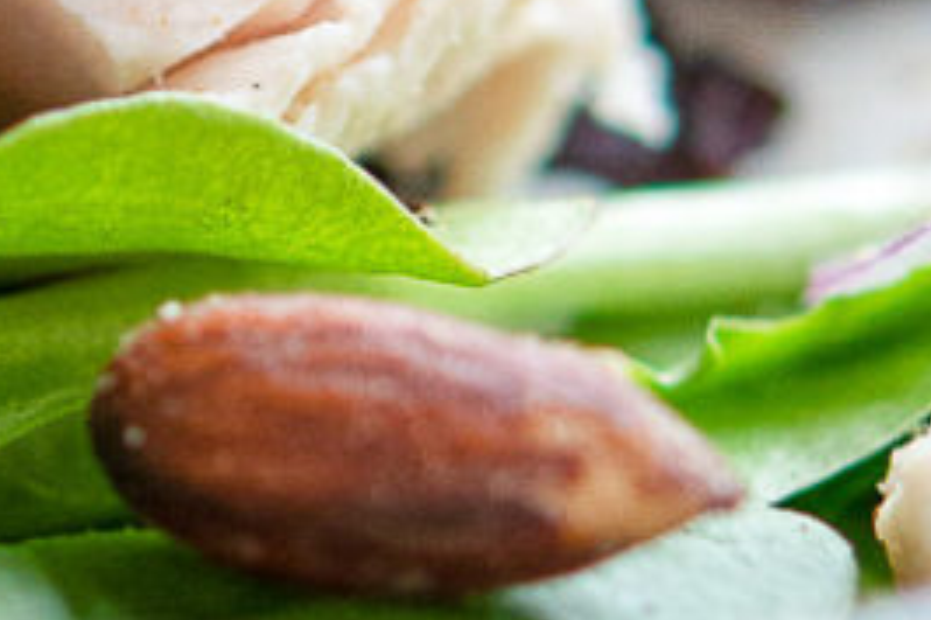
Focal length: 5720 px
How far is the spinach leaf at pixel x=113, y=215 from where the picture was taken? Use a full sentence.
Looking through the camera, the spinach leaf at pixel x=113, y=215 is about 8.1 inches away.
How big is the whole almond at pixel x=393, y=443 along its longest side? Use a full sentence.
The length of the whole almond at pixel x=393, y=443 is about 0.8 inches.
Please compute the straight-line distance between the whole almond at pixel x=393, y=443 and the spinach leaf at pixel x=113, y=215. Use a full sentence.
The estimated distance from the spinach leaf at pixel x=113, y=215 to the whole almond at pixel x=393, y=443 is 0.8 inches.
